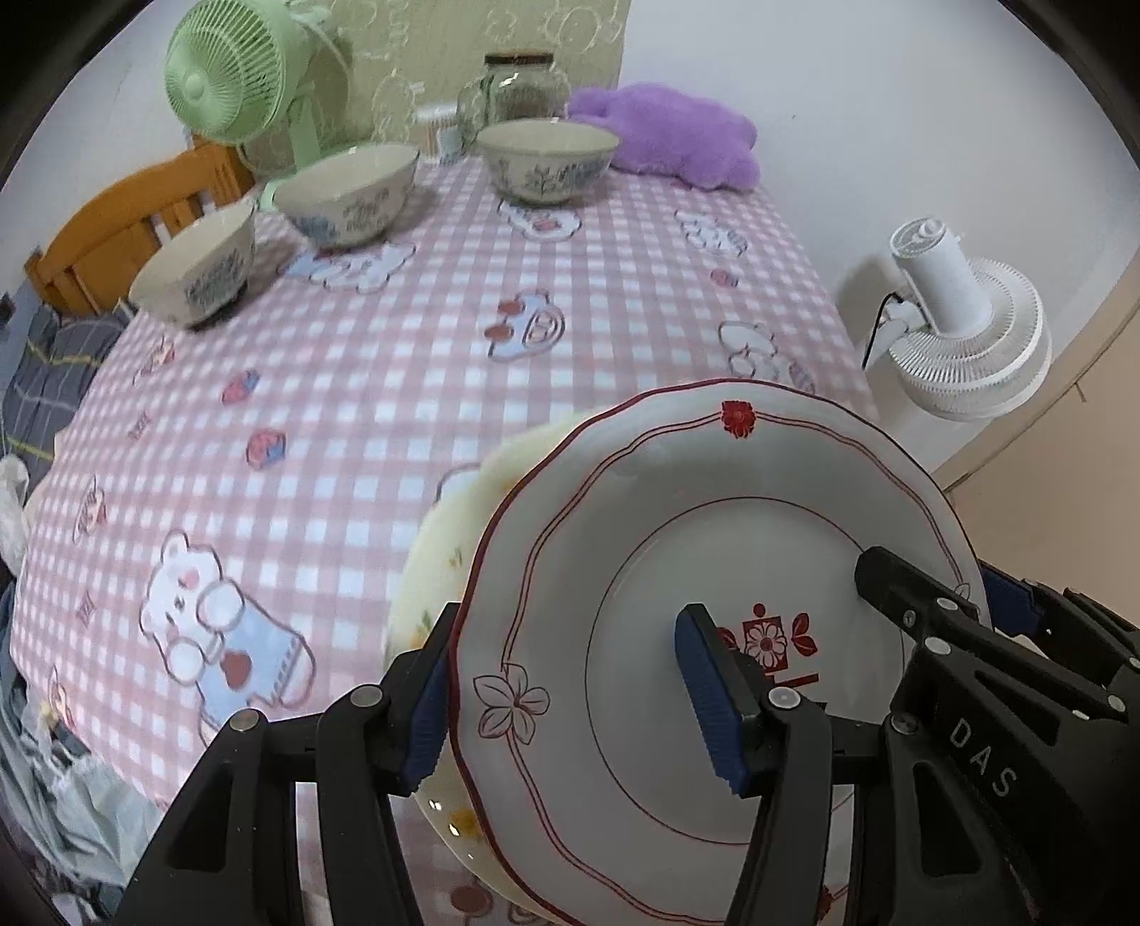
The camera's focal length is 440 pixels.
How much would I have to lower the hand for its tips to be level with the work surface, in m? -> 0.053 meters.
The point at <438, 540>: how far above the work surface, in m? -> 0.041 meters.
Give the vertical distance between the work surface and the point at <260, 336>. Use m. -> 0.000 meters.
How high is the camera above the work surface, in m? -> 0.186 meters.
